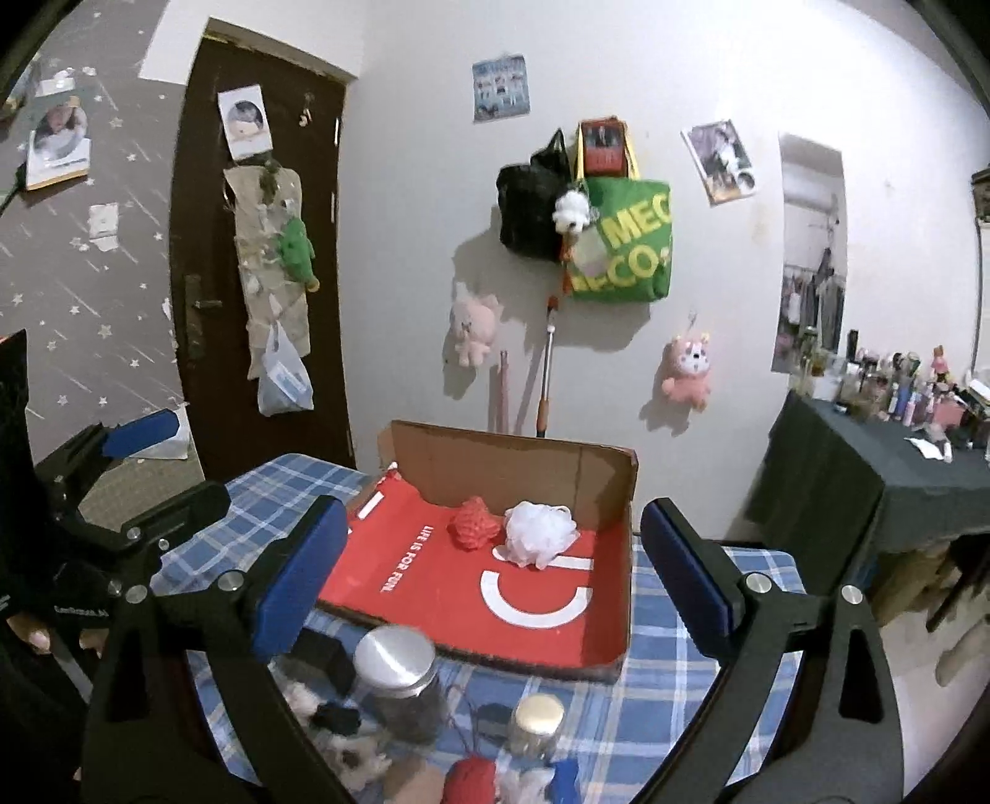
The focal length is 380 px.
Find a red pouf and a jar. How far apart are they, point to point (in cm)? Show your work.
Red pouf: pixel (476, 526), depth: about 47.9 cm
Jar: pixel (393, 657), depth: about 21.1 cm
Difference in the image plane: about 4.8 cm
Depth difference = 47.9 - 21.1 = 26.8 cm
Straight-line distance = sqrt(difference in the image plane^2 + depth difference^2) = sqrt(4.8^2 + 26.8^2) = 27.2 cm
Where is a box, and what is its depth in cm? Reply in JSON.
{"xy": [558, 621], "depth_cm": 37.3}
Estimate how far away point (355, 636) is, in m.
0.337
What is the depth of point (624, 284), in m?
1.029
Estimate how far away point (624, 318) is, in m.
1.235
